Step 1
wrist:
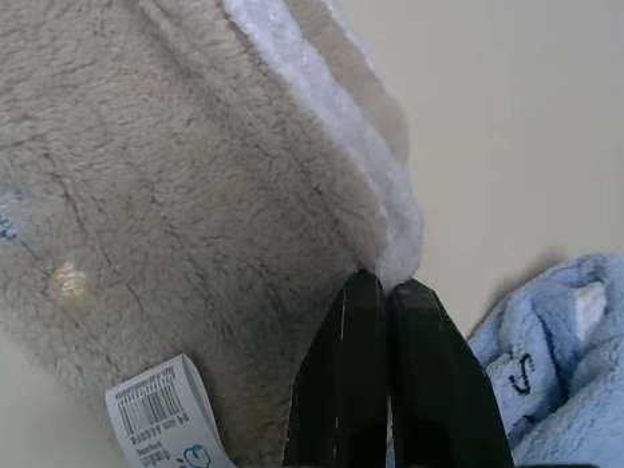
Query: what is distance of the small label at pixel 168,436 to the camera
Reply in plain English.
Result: That's 12 cm.
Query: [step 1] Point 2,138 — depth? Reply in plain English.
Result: 12 cm, roughly.
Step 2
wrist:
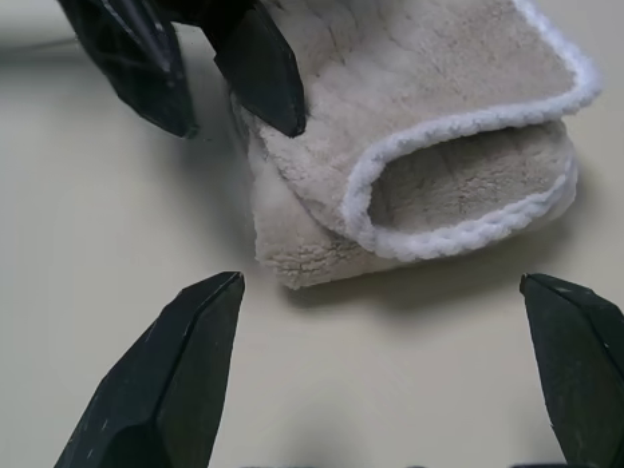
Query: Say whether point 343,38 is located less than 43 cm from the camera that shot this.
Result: Yes
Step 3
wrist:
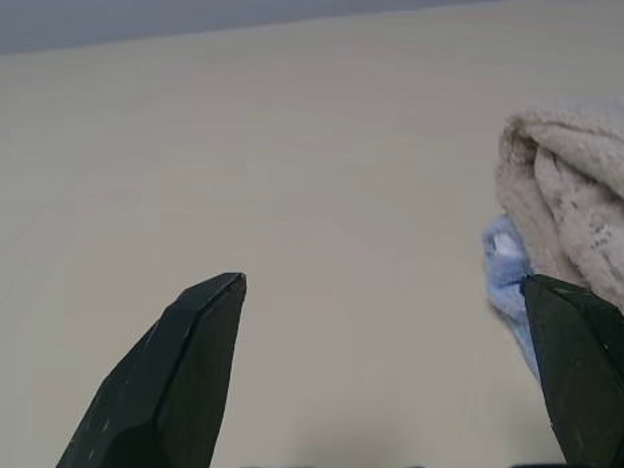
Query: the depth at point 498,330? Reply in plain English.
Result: Looks like 25 cm.
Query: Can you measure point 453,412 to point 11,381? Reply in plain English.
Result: It comes to 21 cm.
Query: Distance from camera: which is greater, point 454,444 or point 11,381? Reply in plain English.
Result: Point 11,381.
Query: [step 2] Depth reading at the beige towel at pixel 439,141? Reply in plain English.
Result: The depth is 19 cm.
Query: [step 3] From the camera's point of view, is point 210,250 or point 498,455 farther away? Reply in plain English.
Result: The farther one is point 210,250.
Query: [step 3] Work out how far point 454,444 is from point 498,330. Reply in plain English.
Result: The distance is about 7 cm.
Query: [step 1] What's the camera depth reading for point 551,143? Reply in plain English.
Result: 22 cm, roughly.
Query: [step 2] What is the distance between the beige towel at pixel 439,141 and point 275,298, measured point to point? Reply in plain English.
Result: Roughly 8 cm in a straight line.
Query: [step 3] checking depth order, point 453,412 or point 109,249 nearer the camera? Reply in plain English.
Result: Point 453,412 is closer.
